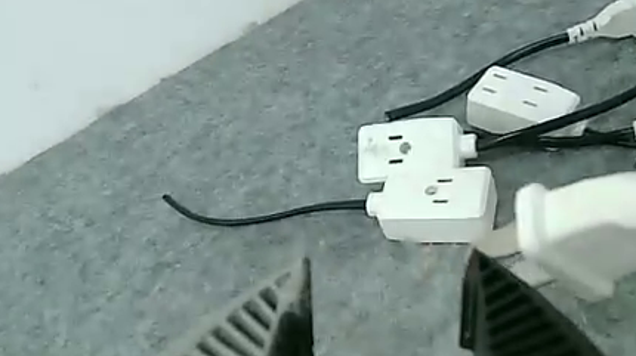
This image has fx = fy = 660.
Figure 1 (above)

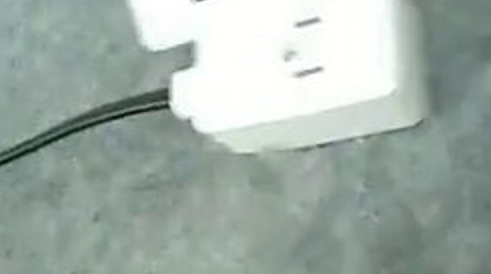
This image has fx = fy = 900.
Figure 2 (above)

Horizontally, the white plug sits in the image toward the right.
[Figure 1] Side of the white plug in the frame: right.
